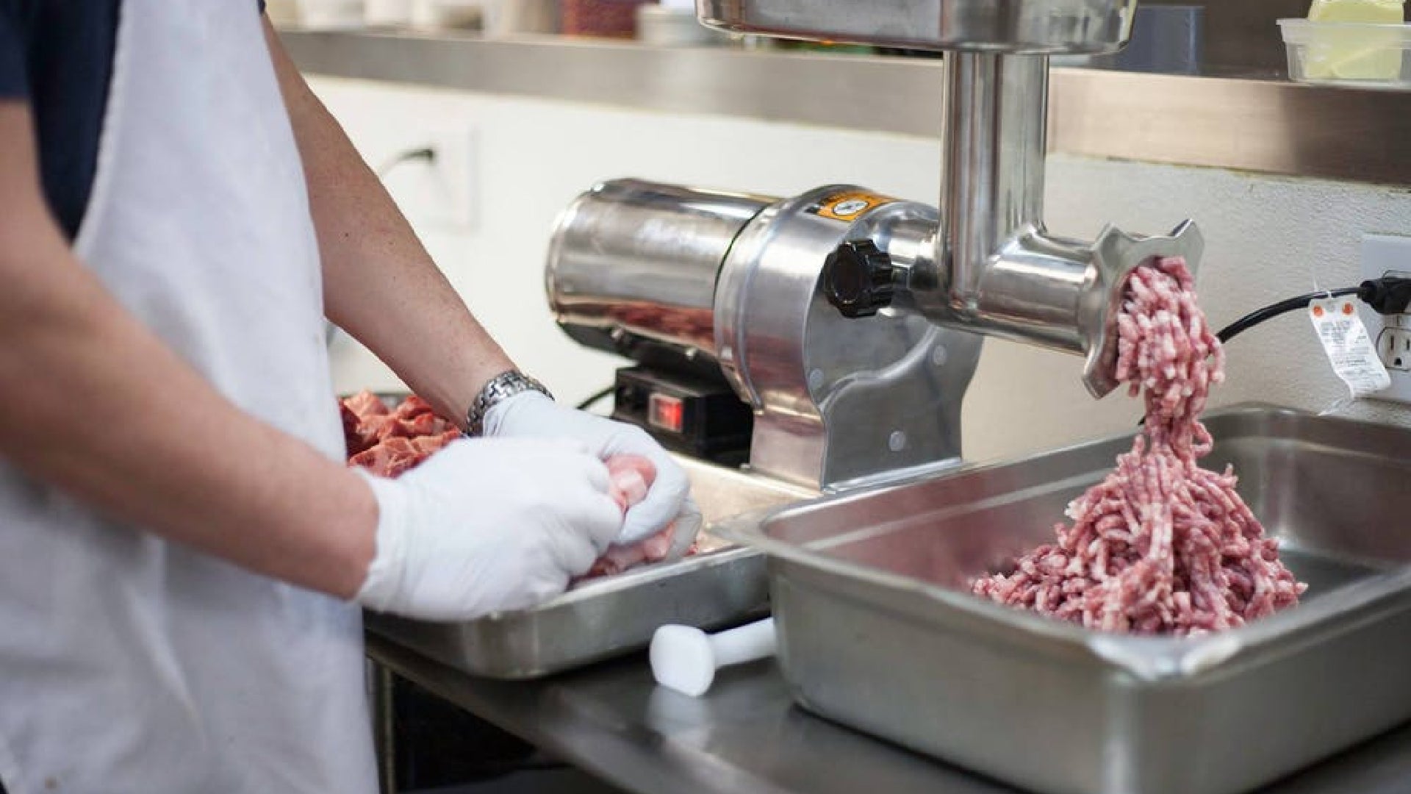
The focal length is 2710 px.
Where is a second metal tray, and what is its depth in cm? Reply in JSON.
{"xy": [614, 598], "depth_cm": 152.1}
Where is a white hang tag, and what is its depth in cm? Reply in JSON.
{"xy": [1348, 345], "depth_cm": 175.5}
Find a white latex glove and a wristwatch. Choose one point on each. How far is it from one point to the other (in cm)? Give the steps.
White latex glove: pixel (489, 527), depth ≈ 145.3 cm
Wristwatch: pixel (498, 396), depth ≈ 169.7 cm
Offset in the image plane ≈ 7.2 cm
Depth offset = 169.7 − 145.3 = 24.4 cm
Straight-line distance = √(offset in the image plane² + depth offset²) = √(7.2² + 24.4²) = 25.4 cm
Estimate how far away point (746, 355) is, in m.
1.77
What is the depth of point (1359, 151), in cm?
175.6
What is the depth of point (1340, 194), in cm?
178.6
